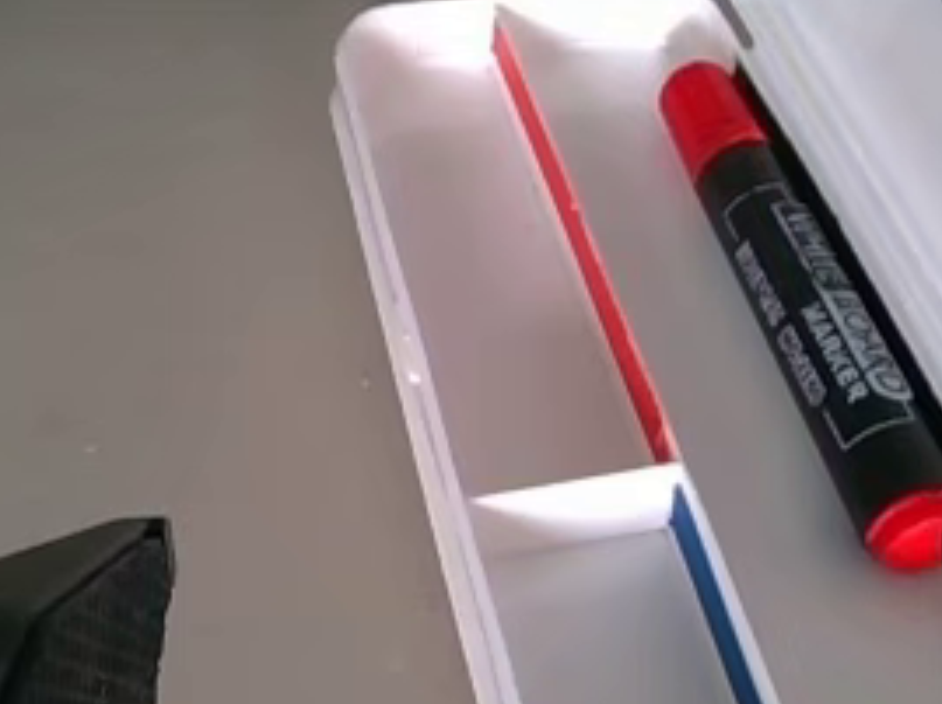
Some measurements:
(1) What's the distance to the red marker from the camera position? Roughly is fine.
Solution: 9 inches
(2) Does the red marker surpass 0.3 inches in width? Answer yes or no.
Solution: yes
